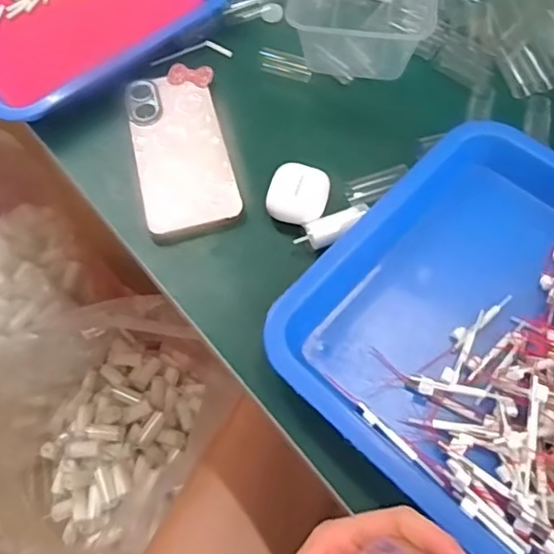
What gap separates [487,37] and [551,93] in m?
0.07

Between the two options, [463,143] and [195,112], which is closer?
[463,143]

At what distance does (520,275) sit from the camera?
43.3cm

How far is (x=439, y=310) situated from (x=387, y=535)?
17.0 cm

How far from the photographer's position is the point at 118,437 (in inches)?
32.14

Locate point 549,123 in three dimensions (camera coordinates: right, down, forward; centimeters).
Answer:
(22.4, -12.8, 48.5)

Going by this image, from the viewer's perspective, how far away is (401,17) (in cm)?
54.5

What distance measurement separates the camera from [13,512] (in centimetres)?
80.9

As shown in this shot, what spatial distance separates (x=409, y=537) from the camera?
0.29 meters

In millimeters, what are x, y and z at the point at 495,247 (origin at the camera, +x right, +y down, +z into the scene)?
(159, -25, 443)

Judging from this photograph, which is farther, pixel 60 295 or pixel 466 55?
pixel 60 295

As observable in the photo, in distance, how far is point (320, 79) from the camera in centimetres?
52.7

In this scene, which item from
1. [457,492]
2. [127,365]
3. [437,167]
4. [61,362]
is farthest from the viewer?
[127,365]

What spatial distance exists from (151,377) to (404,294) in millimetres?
578

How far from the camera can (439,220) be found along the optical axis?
45.1cm

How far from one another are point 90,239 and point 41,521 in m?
0.42

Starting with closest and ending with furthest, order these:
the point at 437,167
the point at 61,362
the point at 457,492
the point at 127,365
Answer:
the point at 457,492, the point at 437,167, the point at 61,362, the point at 127,365

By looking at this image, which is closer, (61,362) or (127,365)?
(61,362)

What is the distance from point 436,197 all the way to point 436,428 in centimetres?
16.9

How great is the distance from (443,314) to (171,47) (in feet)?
1.12

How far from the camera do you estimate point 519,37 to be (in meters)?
0.52

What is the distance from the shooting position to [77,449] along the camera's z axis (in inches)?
32.31

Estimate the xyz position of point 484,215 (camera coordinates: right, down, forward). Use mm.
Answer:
(156, -49, 454)
